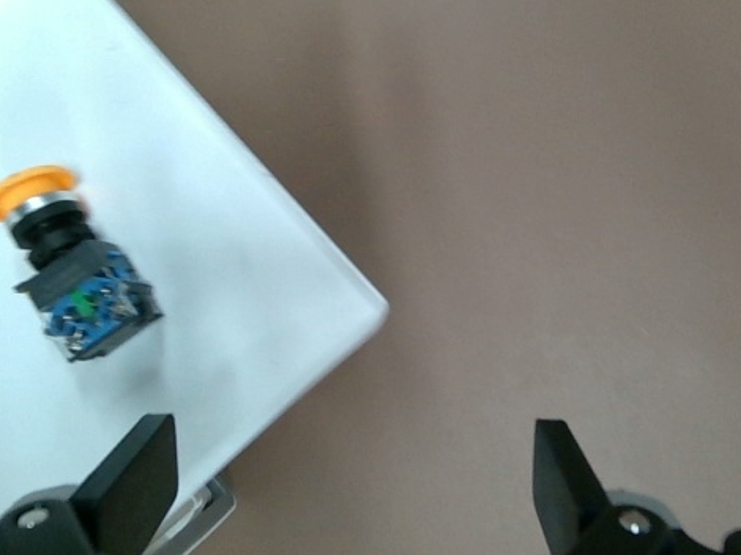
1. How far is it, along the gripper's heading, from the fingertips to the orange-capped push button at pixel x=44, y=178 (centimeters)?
Roughly 10.6 cm
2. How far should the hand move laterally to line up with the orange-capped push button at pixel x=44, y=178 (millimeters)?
Left 141 mm
